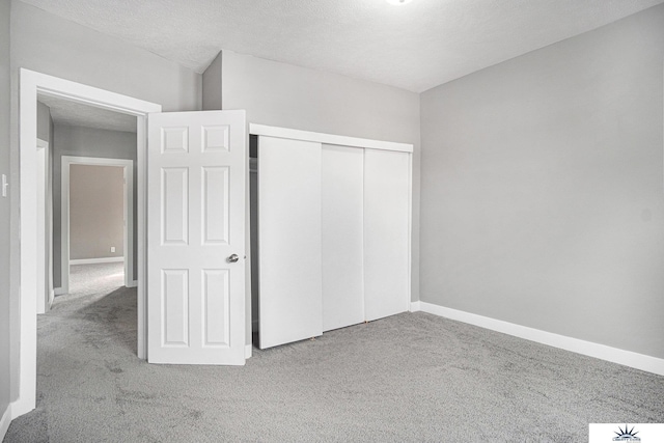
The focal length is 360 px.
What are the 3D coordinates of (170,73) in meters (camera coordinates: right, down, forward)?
(-1.45, -1.33, 3.25)

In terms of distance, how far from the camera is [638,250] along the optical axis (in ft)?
9.00

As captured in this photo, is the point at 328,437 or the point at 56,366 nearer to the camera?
the point at 328,437

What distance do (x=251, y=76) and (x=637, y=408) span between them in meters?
3.71

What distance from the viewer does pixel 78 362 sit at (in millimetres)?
2955

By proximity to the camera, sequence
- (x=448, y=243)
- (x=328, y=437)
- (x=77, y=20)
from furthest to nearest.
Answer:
(x=448, y=243) > (x=77, y=20) > (x=328, y=437)

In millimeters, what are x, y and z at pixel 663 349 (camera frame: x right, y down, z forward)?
(2408, 927, 2631)

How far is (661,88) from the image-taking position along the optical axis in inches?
104

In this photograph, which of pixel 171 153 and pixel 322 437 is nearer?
pixel 322 437

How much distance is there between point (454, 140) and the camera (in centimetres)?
405

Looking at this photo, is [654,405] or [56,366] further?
[56,366]

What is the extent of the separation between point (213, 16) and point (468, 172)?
112 inches

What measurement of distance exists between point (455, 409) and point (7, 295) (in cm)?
281

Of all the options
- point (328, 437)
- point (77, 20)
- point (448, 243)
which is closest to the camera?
point (328, 437)

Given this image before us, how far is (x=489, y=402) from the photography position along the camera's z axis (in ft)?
7.64

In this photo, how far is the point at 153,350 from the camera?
2932mm

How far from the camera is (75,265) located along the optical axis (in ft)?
25.9

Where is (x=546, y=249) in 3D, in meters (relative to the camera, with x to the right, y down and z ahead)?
(1.94, 0.25, 3.29)

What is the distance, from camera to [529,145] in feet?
11.1

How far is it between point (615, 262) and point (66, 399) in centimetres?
410

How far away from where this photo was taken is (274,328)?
10.8 feet

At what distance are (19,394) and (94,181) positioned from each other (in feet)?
23.4

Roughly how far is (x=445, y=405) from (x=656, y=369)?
1708mm
